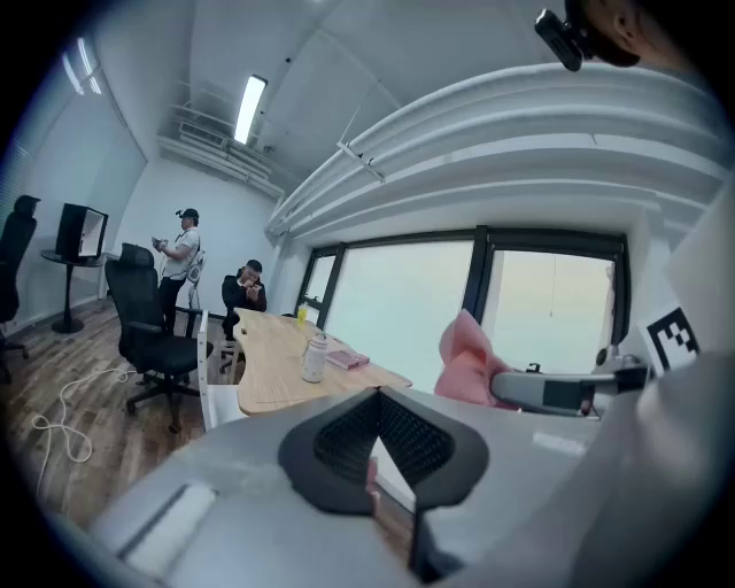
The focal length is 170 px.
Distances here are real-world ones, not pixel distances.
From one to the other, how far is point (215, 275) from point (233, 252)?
0.559 m

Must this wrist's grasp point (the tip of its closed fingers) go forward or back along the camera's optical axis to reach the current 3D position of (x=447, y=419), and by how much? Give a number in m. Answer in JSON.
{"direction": "back", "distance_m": 0.046}

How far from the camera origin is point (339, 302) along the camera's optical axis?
2.063 meters

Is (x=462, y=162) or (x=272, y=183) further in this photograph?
(x=272, y=183)

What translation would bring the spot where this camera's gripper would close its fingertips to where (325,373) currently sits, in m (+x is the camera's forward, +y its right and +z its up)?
(0.594, -0.211, -0.273)

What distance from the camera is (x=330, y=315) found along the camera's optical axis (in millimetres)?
2141

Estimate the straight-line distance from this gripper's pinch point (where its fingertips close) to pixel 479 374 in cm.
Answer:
10.1

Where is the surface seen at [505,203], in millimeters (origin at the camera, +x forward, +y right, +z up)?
(725, 717, 512)

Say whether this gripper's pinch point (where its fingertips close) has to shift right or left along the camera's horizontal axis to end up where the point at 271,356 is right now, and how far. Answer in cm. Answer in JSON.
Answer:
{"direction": "left", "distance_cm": 45.9}

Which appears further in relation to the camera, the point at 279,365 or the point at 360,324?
the point at 360,324

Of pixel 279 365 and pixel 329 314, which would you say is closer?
pixel 279 365

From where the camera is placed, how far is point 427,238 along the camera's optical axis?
1332mm

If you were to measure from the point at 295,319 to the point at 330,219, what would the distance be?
1.319 metres

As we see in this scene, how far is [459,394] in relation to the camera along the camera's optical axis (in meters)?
0.148

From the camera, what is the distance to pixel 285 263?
2.927 metres

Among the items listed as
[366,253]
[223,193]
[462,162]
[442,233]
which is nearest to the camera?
[462,162]

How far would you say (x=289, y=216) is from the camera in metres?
2.301

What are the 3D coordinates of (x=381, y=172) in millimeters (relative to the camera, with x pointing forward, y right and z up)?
(1064, 67, 892)

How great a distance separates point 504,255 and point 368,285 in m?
1.236

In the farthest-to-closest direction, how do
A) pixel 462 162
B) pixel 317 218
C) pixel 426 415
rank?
1. pixel 317 218
2. pixel 462 162
3. pixel 426 415

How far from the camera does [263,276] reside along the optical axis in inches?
125.52

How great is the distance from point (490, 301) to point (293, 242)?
310.9 centimetres

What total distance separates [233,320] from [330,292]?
1.142 m

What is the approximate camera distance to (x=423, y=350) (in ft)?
4.019

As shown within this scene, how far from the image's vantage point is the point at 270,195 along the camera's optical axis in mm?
3008

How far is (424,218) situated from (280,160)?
117.98 inches

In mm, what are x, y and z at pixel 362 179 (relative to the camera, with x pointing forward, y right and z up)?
(1183, -77, 922)
